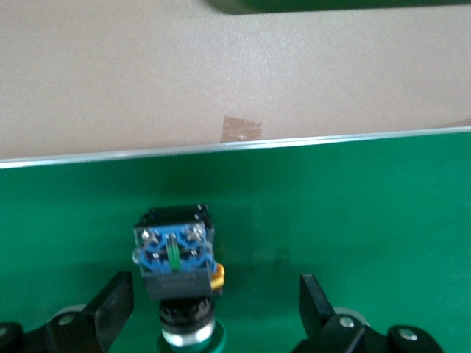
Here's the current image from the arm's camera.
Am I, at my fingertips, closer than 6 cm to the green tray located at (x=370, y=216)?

No

